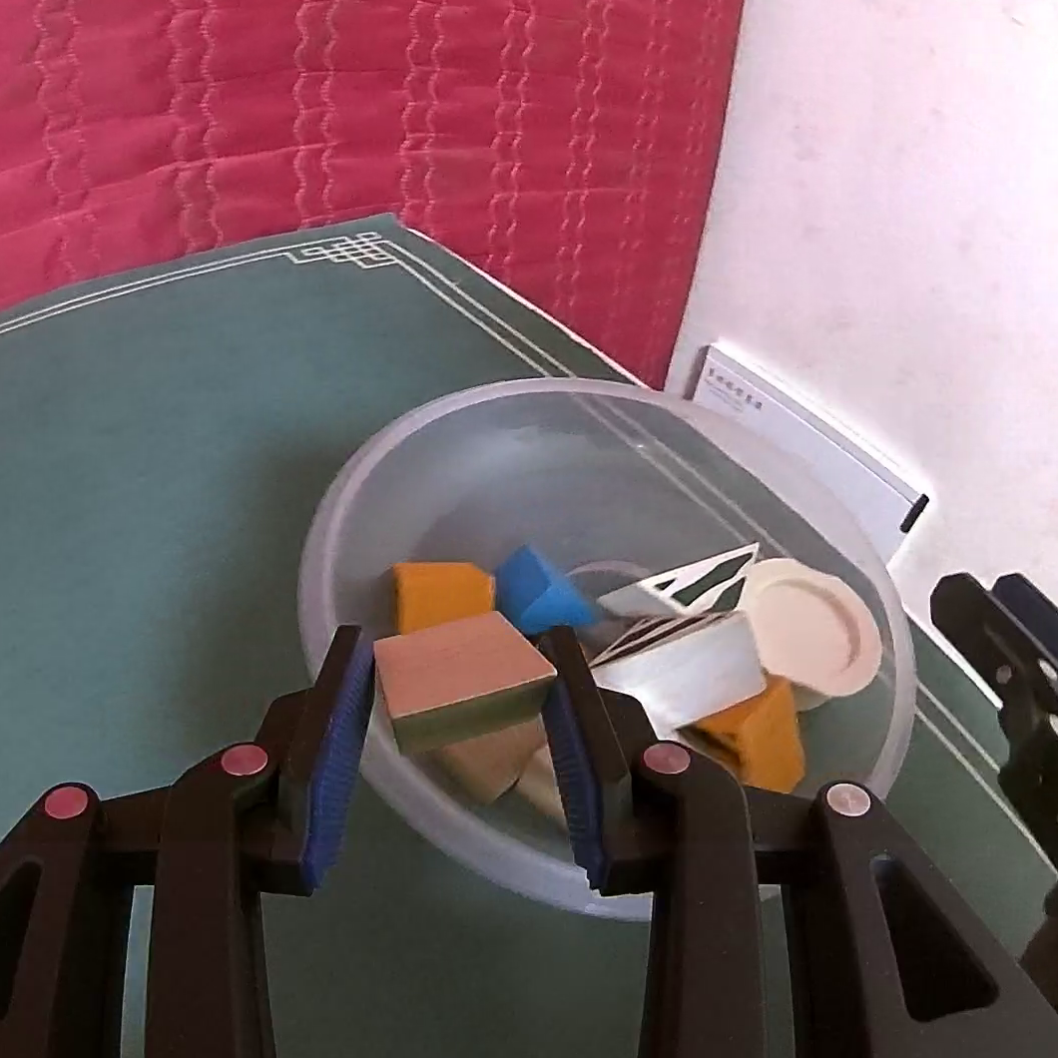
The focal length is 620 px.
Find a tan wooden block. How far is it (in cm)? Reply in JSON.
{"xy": [463, 680], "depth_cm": 11.2}
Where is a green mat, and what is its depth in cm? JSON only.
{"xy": [9, 530], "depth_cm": 21.8}
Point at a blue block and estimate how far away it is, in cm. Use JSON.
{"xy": [538, 590], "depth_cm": 20.2}
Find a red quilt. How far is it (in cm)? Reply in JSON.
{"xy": [159, 31], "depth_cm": 31.0}
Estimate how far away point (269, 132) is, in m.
0.41
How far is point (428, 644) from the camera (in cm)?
12.5
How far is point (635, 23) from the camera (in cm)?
50.8
